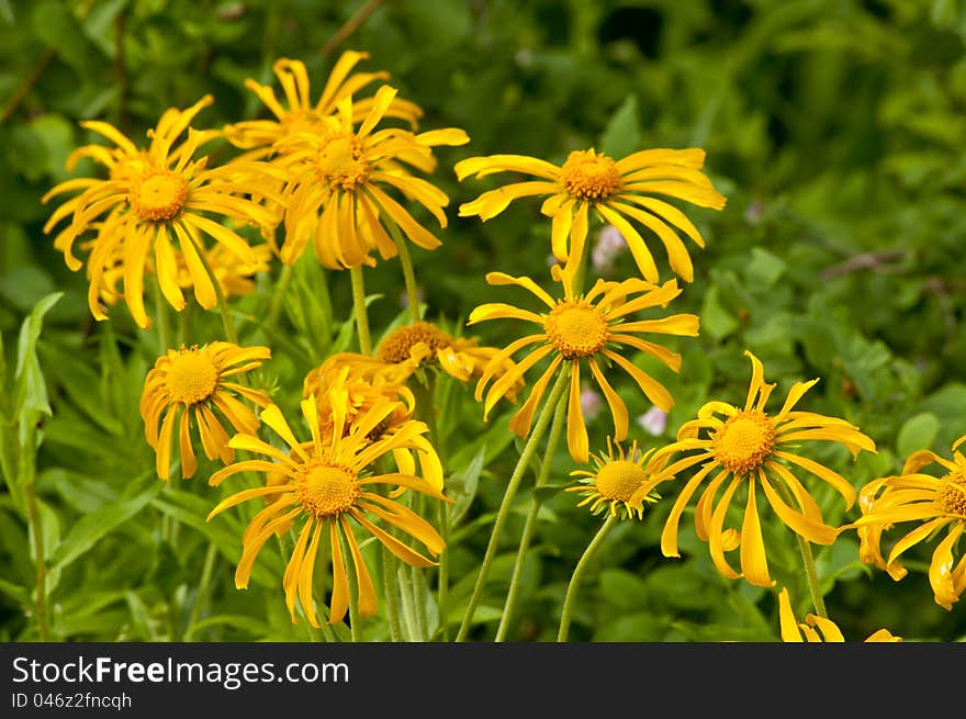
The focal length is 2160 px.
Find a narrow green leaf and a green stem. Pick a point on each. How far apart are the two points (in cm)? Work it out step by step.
Narrow green leaf: at (101, 525), depth ≈ 68.6 cm
Green stem: at (510, 494), depth ≈ 58.2 cm
Difference across the image ≈ 13.0 cm
Depth difference = 68.6 − 58.2 = 10.4 cm
Total distance = √(difference across the image² + depth difference²) = √(13.0² + 10.4²) = 16.6 cm
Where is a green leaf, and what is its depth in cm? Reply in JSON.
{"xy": [32, 366], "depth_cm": 67.1}
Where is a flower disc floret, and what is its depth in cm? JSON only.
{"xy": [412, 338], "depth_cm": 62.3}
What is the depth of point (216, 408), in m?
0.59
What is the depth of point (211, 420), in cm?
58.1
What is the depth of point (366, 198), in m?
0.61
